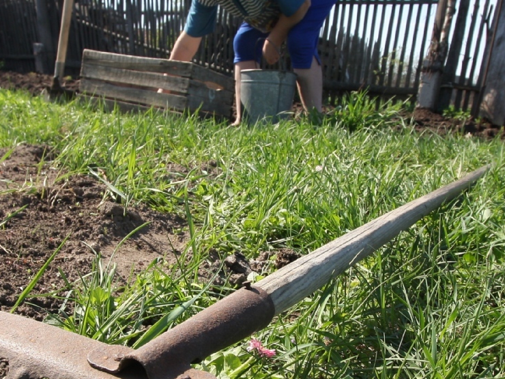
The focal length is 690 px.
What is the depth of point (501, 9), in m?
3.996
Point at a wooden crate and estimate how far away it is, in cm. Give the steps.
Pixel: (153, 77)
Endpoints: (82, 72), (231, 97)
Span in the image = sqrt((231 - 82)^2 + (97 - 72)^2) = 151 px
Physical span ≈ 72.9 cm
Distance from the camera = focal length * physical span / span in the image = 690 * 72.9 / 151 = 333.1 cm
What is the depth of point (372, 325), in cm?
150.2
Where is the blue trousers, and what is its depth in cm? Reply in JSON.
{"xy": [297, 33], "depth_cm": 332.1}
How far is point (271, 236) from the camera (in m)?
1.842
